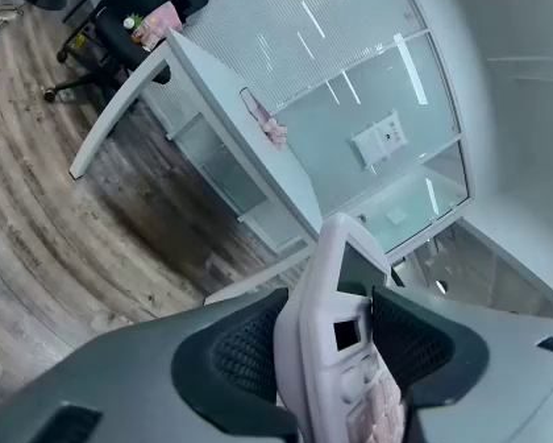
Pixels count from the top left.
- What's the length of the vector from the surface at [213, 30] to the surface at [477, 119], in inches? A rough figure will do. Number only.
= 111
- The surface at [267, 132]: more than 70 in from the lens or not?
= no
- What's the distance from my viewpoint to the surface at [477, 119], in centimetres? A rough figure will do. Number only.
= 131
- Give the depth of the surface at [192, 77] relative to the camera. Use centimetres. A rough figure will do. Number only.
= 55
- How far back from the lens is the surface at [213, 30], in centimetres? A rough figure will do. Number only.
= 120
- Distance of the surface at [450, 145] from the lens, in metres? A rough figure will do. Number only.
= 1.51
